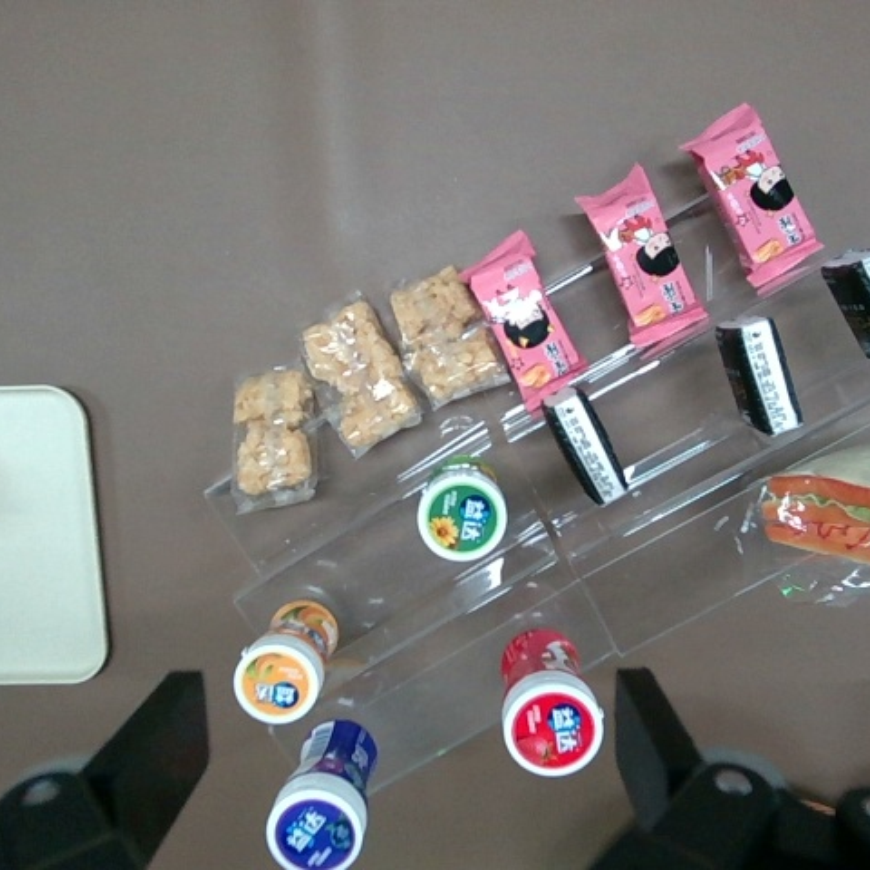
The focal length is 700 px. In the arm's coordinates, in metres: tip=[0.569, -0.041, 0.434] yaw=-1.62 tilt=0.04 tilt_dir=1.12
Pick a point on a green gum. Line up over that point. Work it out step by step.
Green gum: at (464, 513)
Where the gripper would land: (466, 472)
Gap right in the picture: about -0.002 m
Gap up in the picture: about -0.025 m
Picture right, in the arm's axes = (cos(yaw), sin(yaw)) = (cos(-1.62), sin(-1.62)) = (-0.049, -0.999)
Picture up, in the arm's axes = (-sin(yaw), cos(yaw)) = (0.999, -0.049)
Move = gap right * picture right + gap up * picture up = -0.002 * (-0.049, -0.999) + (-0.025) * (0.999, -0.049) = (-0.025, 0.003) m
Goal = tip + move = (0.569, -0.041) + (-0.025, 0.003) = (0.544, -0.038) m
Length of the move = sqrt((-0.025)^2 + 0.003^2) = 0.025 m
Lined up before moving (within 0.02 m)? 0.025 >= 0.02, so no
